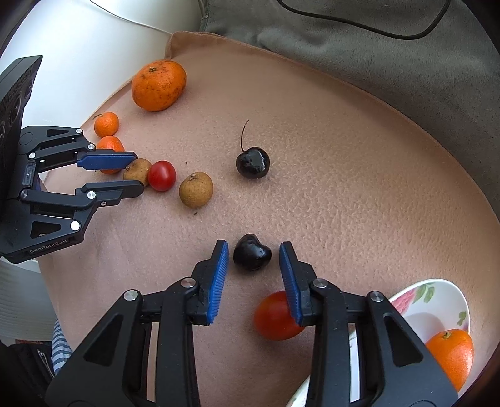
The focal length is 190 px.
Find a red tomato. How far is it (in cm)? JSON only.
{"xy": [275, 316], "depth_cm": 8.9}
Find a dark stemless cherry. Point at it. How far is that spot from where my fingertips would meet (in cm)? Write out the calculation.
Where the fingertips would meet: at (253, 251), depth ≈ 12.9 cm
Dark stemless cherry: at (252, 257), depth ≈ 11.3 cm
Forward = object depth − fingertip depth = 11.3 − 12.9 = -1.6 cm
Right of the fingertips ≈ 0.0 cm
Down from the fingertips ≈ -0.1 cm
Total distance = √(forward² + right² + down²) = √((-1.6)² + 0.0² + (-0.1)²) = 1.6 cm
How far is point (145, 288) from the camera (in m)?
0.120
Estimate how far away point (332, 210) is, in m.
0.133
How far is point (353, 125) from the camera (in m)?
0.160
